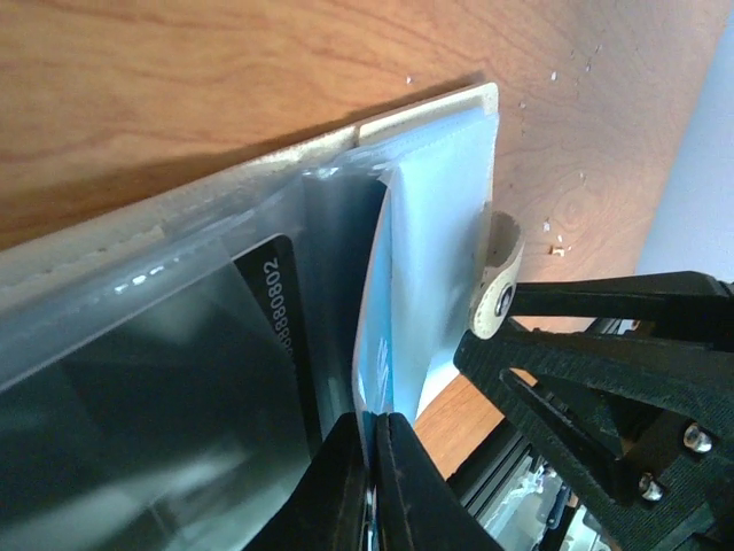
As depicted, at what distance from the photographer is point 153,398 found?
6.7cm

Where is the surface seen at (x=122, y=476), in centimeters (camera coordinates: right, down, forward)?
(-3.6, 3.0, 6.7)

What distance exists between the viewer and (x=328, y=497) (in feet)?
0.20

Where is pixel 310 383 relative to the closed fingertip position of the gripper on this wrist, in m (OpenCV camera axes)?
(-0.013, -0.012, 0.002)

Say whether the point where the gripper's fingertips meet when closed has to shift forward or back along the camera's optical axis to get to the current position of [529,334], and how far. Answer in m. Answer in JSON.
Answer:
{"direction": "forward", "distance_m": 0.035}

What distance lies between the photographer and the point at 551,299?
0.15 meters

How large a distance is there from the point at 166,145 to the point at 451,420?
0.566ft

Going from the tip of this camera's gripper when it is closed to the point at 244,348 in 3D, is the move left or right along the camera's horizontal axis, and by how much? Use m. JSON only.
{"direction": "left", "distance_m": 0.022}

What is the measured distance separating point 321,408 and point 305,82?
0.07m

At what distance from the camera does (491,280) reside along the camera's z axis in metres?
0.12

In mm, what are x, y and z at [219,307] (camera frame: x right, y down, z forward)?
(-23, 5, 72)

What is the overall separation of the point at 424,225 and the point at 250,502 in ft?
0.24

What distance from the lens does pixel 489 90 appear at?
4.87 inches

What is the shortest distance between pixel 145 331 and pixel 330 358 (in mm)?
46

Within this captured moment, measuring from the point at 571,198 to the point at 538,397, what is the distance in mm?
140

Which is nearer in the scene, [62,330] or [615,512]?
[62,330]

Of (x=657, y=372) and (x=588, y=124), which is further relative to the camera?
(x=588, y=124)

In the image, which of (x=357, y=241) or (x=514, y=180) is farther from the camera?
(x=514, y=180)

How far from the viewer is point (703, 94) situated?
0.59m

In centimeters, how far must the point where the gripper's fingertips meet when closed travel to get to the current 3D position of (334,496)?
3.4

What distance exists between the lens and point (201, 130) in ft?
0.21

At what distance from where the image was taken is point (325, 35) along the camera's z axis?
7.7 cm

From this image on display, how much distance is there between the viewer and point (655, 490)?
0.12 m

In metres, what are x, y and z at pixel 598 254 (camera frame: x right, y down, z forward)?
(0.188, -0.018, 0.357)

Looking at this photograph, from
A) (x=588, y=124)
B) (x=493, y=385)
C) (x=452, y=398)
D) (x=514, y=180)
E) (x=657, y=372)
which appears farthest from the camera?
(x=588, y=124)

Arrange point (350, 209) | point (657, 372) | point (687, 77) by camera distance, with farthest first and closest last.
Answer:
point (687, 77), point (657, 372), point (350, 209)

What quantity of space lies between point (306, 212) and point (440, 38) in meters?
0.06
